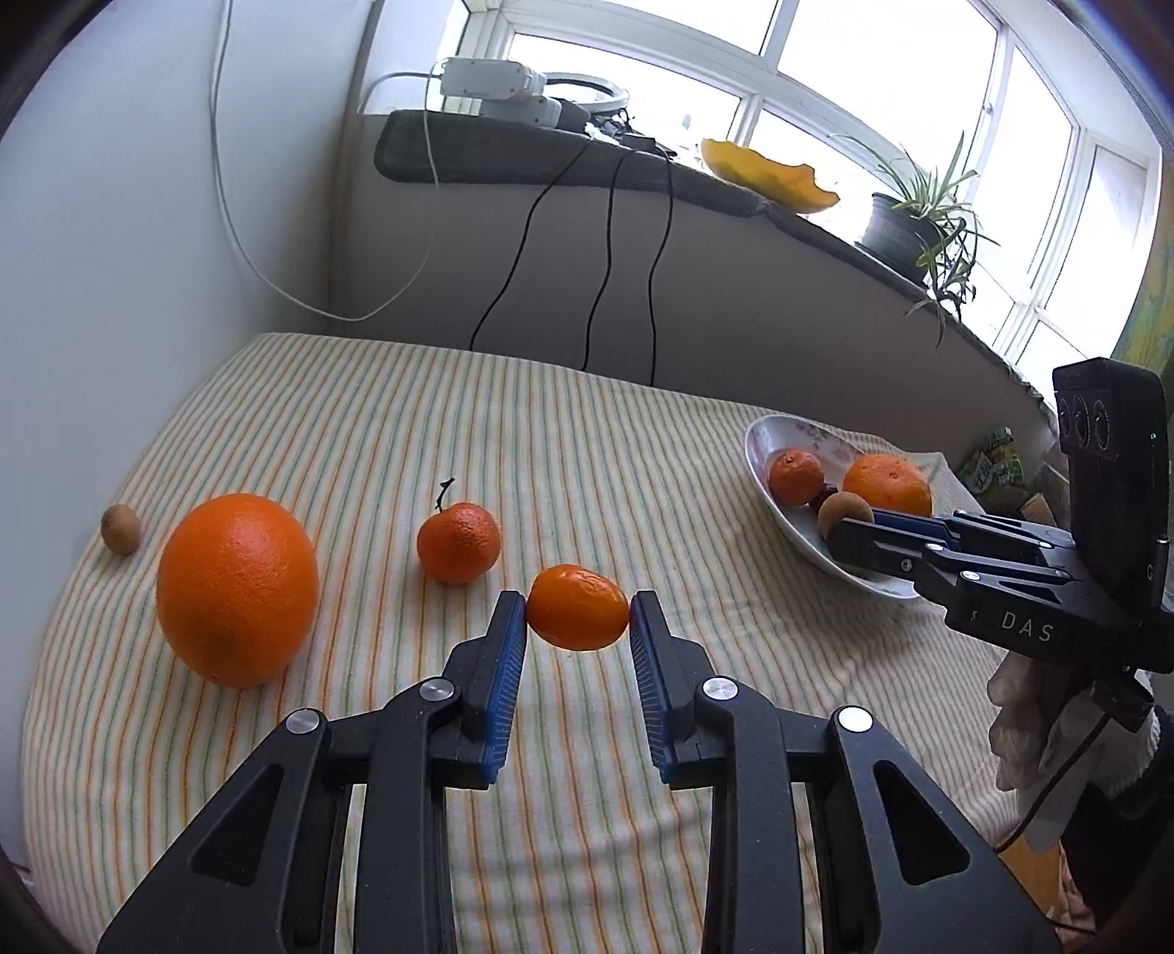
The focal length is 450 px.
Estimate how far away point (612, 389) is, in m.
0.355
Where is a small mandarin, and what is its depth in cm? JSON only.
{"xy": [579, 607], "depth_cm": 11.5}
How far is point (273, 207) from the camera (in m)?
0.261
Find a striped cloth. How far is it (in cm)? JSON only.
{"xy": [513, 439], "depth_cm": 27.7}
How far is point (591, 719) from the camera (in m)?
0.161
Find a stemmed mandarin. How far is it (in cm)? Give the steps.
Location: (459, 541)
Endpoints: (424, 571), (483, 507)
Size in pixels = sqrt((483 - 424)**2 + (571 - 507)**2) = 87 px
Actual size ~ 3.7 cm
Distance from the camera = focal length * actual size / size in pixels = 450 * 3.7 / 87 = 19.1 cm
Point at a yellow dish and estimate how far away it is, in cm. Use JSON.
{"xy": [771, 175], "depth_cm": 39.5}
